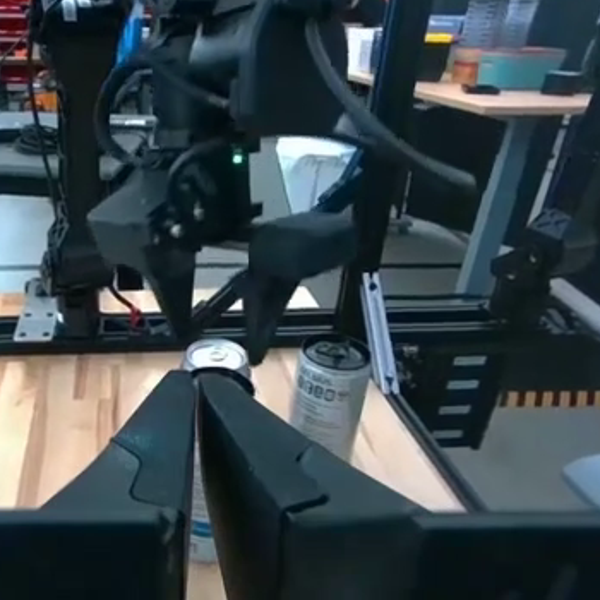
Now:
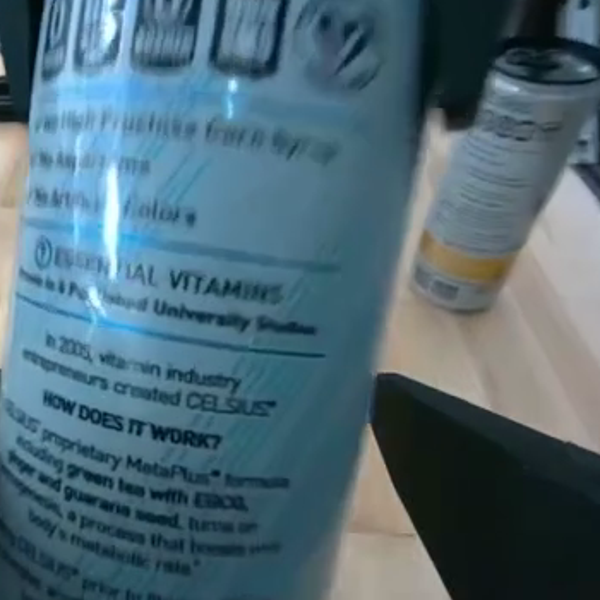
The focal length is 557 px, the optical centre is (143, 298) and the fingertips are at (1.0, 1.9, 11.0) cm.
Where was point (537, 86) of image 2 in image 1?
[331, 370]
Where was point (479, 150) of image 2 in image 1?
[305, 403]
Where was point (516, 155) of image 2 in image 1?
[328, 409]
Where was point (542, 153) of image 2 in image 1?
[342, 408]
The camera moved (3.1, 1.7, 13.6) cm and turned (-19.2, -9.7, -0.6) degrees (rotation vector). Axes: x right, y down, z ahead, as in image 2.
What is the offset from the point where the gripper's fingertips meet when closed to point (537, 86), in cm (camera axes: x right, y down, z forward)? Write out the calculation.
Same point in image 1: (331, 370)
Lens distortion: small
With the camera's turn undone = (331, 370) rotated by (19.2, 9.7, 0.6) degrees = (448, 182)
Shift in y = 182 - 86 = 96 px
Pixels from centre = 182 - 298 = -116 px
Depth = (focal length · move down - pixels from centre · move ahead) / shift = (557 · 1.7 - (-116) · 13.6) / 96 = (946.9 - (-1577.6)) / 96 = 2524.5 / 96 = 26.3 cm
Right of the camera ≈ 18.8 cm
Down from the camera ≈ -10.2 cm
Offset = (right, down, depth) - fingertips = (18.8, -10.2, 26.3) - (1.0, 1.9, 11.0) = (17.8, -12.1, 15.3) cm
Between the fingers? no
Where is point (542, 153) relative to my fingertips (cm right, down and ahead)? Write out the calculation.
Same point in image 1: (342, 408)
Lens distortion: small
With the camera's turn undone = (342, 408) rotated by (19.2, 9.7, 0.6) degrees = (454, 223)
Shift in x = 454 - 542 = -88 px
Pixels from centre = 454 - 143 = 311 px
Depth = (focal length · move right - pixels from centre · move ahead) / shift = (557 · 3.1 - 311 · 13.6) / (-88) = (1726.7 - 4229.6) / (-88) = -2502.9 / (-88) = 28.4 cm
Right of the camera ≈ 20.6 cm
Down from the camera ≈ -7.5 cm
Offset = (right, down, depth) - fingertips = (20.6, -7.5, 28.4) - (1.0, 1.9, 11.0) = (19.6, -9.4, 17.4) cm
Between the fingers? no
